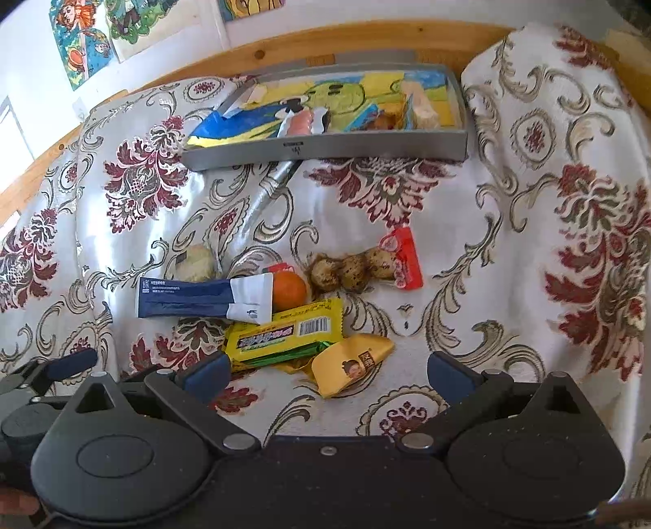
### How must the brown snack at (381, 263) translate in the camera frame (left/right, up/down, forward/back) to arrive where the yellow packet at (315, 322) is? [inches] Positive means right and up and forward.
[-2.1, -1.8, -0.9]

### In this gripper camera view, is the brown snack too wide to fit between fingers that open to 2 in? True or false?
False

